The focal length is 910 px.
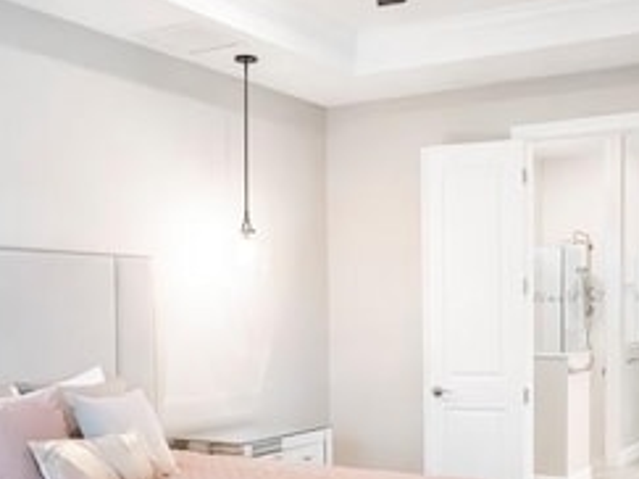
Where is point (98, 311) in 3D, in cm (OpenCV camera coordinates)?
(-97, 33, 416)

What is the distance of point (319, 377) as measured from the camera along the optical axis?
5.65m

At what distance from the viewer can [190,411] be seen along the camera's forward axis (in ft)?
15.5

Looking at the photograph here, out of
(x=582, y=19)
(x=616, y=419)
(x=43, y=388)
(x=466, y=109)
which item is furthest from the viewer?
(x=616, y=419)

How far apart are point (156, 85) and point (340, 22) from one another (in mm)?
978

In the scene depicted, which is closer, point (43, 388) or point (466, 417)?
point (43, 388)

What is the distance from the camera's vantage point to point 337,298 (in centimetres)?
574

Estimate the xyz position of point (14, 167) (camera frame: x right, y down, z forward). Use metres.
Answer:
(-1.25, -0.28, 3.97)

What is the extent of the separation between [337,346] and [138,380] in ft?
5.61

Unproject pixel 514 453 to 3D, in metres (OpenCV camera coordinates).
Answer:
(1.07, 1.17, 4.82)

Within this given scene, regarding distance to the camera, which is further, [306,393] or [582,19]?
[306,393]

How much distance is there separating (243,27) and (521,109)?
1.68m

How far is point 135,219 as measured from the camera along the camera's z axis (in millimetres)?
4510

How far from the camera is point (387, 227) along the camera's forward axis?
555cm

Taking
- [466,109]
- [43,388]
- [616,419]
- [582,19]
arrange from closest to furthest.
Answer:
[43,388]
[582,19]
[466,109]
[616,419]

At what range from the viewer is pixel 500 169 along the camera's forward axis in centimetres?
501

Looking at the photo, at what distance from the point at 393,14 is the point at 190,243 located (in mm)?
1541

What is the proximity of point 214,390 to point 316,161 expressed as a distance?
5.38ft

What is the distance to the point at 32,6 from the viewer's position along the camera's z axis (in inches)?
159

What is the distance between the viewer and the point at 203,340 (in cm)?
486

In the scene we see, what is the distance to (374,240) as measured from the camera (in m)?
5.60

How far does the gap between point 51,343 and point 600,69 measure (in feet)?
10.0
